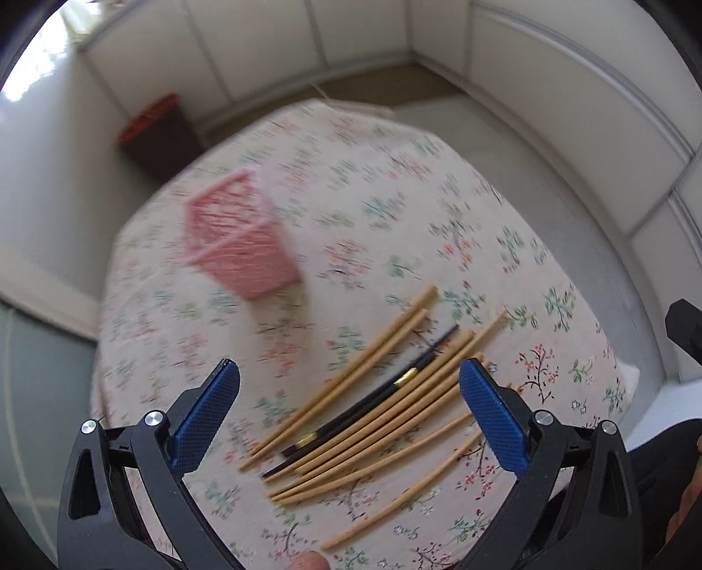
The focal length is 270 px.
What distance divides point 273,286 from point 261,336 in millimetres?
51

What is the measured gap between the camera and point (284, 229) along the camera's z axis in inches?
11.69

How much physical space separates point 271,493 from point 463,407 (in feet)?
0.625

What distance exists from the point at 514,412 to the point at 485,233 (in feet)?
0.753

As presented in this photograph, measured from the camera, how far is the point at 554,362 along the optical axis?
195 millimetres

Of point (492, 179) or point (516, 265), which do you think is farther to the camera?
point (492, 179)

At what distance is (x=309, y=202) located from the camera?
306mm

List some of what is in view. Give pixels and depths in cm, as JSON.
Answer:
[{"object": "floral tablecloth", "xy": [395, 210], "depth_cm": 28.3}, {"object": "pink perforated holder", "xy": [237, 236], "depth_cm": 17.8}]

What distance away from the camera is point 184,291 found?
287 millimetres

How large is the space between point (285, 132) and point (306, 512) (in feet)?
1.589

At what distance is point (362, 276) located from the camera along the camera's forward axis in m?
0.259

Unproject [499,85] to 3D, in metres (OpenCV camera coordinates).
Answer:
(0.457, -0.621, 0.564)

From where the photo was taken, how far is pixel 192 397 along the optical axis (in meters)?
0.079

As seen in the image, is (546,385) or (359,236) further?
(359,236)

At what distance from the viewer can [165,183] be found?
766 millimetres

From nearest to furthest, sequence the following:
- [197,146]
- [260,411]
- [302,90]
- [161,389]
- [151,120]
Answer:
1. [260,411]
2. [161,389]
3. [151,120]
4. [197,146]
5. [302,90]

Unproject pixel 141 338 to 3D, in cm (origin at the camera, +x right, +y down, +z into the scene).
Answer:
(-27.6, 6.8, 27.3)

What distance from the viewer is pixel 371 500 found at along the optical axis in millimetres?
178
